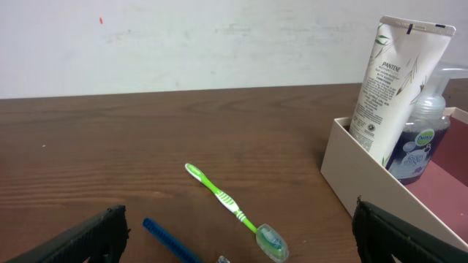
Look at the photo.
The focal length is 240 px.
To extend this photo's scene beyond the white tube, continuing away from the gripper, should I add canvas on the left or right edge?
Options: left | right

right

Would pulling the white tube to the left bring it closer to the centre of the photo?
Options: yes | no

yes

